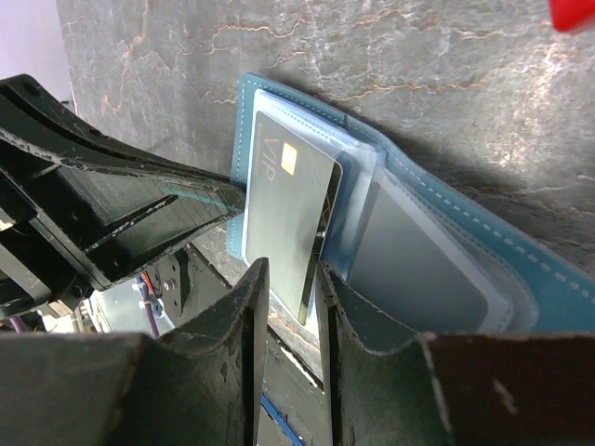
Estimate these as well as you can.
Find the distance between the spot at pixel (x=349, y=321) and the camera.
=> 8.4 centimetres from the camera.
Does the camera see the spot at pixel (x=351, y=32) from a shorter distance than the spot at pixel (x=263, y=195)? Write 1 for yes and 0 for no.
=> 1
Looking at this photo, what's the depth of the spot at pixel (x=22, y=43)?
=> 45.8 centimetres, roughly.
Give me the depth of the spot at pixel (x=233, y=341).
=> It's about 7.2 centimetres away.
